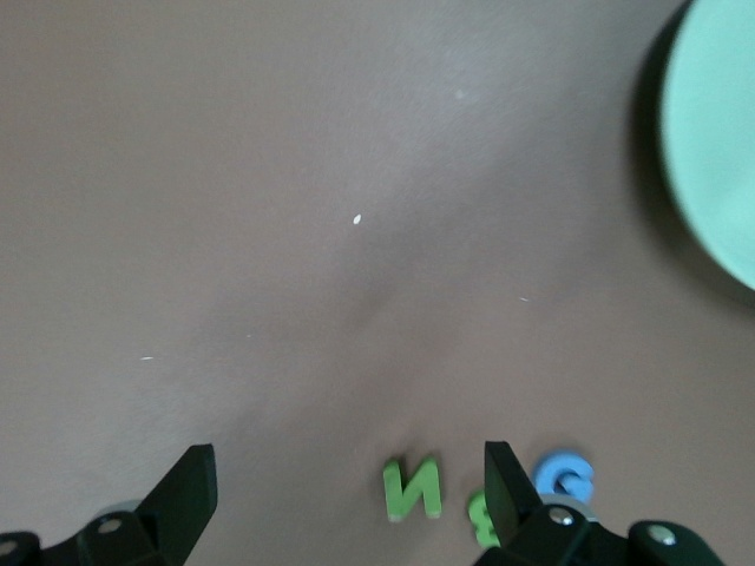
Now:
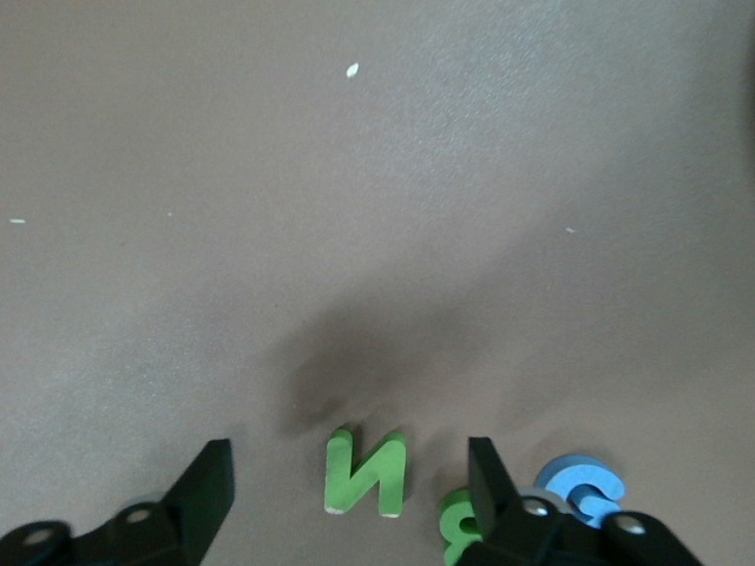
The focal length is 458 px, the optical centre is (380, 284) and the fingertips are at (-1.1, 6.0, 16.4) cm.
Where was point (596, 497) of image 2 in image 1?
[575, 479]
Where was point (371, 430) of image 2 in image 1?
[411, 458]
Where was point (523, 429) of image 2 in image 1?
[515, 437]
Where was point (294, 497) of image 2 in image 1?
[365, 513]
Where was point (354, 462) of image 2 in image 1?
[403, 482]
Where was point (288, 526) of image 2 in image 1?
[364, 535]
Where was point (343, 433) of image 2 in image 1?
[393, 464]
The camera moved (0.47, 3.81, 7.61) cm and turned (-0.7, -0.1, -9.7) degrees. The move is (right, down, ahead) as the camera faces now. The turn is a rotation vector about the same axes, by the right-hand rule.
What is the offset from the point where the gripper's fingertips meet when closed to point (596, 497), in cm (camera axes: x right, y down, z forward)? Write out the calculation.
In image 1: (575, 479)
Lens distortion: small
Without the rotation = (575, 479) rotated by (0.7, 0.1, 9.7) degrees = (540, 502)
Shift in x = 540 - 596 = -56 px
Pixels from centre = 540 - 380 = 160 px
Depth = (focal length × move right - pixels from centre × move ahead) / shift = (458 × 0.47 - 160 × 7.61) / (-56) = (215.26 - 1217.6) / (-56) = -1002.34 / (-56) = 17.9 cm
Right of the camera ≈ 8.6 cm
Down from the camera ≈ 8.4 cm
Offset = (right, down, depth) - fingertips = (8.6, 8.4, 17.9) - (-1.1, 6.0, 16.4) = (9.7, 2.4, 1.5) cm
Would the fingertips close on that exact spot? no
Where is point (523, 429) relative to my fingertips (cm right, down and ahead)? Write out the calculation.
In image 1: (515, 437)
Lens distortion: small
Without the rotation = (515, 437) rotated by (0.7, 0.1, 9.7) degrees = (488, 451)
Shift in x = 488 - 523 = -35 px
Pixels from centre = 488 - 380 = 108 px
Depth = (focal length × move right - pixels from centre × move ahead) / shift = (458 × 0.47 - 108 × 7.61) / (-35) = (215.26 - 821.88) / (-35) = -606.62 / (-35) = 17.3 cm
Right of the camera = (x - centre x) × depth / focal length = (523 - 380) × 17.3 / 458 = 5.4 cm
Down from the camera = (y - centre y) × depth / focal length = (429 - 284) × 17.3 / 458 = 5.5 cm
Offset = (right, down, depth) - fingertips = (5.4, 5.5, 17.3) - (-1.1, 6.0, 16.4) = (6.5, -0.5, 0.9) cm
Would the fingertips close on that exact spot? no
